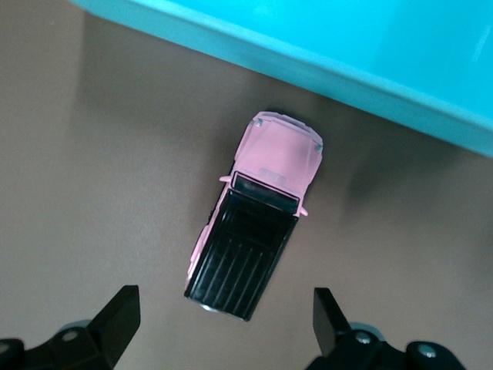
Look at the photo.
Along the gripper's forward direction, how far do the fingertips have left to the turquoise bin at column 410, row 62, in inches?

Roughly 1.4 in ahead of the tips.

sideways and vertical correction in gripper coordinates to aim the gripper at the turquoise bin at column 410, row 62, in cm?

Move the gripper 11.2 cm right and 13.4 cm up.

